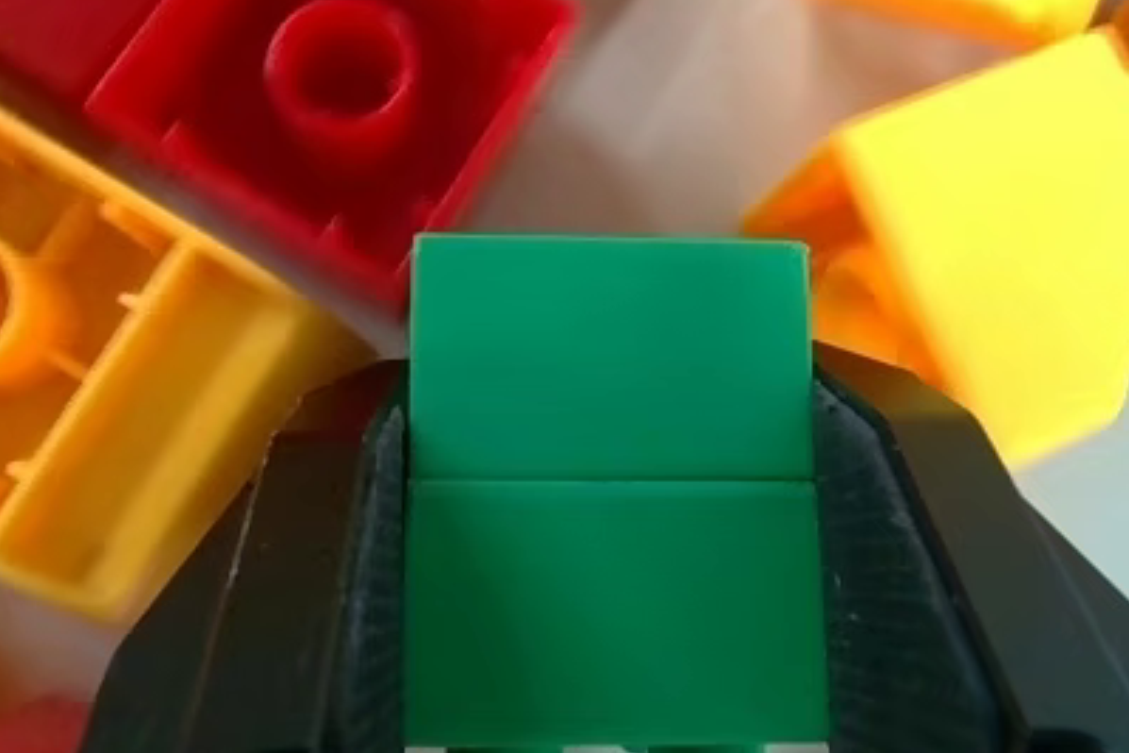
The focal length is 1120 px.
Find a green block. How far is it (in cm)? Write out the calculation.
Pixel: (572, 358)
Edges: (411, 358), (807, 358)
Span in the image = 807 − 411 = 396 px
Real span ≈ 3.1 cm
Depth = focal length × real span ÷ span in the image = 1120 × 3.1 ÷ 396 = 8.8 cm
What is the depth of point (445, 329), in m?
0.087
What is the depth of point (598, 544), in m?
0.084
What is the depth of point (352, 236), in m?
0.099
